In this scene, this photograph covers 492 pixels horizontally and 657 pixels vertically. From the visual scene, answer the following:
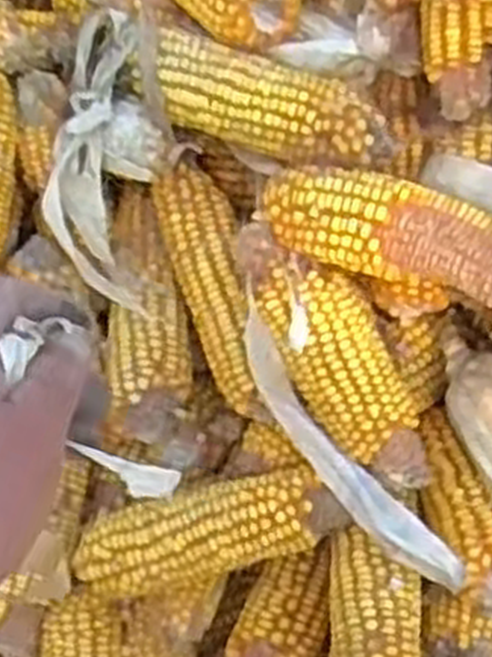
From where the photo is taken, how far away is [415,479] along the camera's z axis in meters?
0.592

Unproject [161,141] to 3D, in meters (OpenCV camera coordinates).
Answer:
(-0.049, -0.108, 0.638)

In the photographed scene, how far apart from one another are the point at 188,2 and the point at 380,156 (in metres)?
0.156

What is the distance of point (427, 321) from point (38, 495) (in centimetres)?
37.3

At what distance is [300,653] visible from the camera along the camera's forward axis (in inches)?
25.03

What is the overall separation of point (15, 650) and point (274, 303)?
284 mm

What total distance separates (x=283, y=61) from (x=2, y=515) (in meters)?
0.368

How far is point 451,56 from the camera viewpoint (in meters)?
0.595

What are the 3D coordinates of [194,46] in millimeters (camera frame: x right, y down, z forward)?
(-29, -159, 628)

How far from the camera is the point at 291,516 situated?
1.982ft

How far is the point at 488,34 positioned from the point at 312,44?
0.096 metres

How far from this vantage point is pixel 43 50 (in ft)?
2.304

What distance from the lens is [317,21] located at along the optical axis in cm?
62.3

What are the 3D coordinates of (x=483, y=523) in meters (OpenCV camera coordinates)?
(0.130, 0.107, 0.586)

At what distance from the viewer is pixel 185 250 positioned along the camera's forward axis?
64.8 centimetres

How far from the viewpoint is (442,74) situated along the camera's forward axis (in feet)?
1.974

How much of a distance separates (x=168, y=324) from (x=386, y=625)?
223 millimetres

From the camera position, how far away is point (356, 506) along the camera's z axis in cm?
59.4

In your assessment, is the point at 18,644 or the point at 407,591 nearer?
the point at 407,591
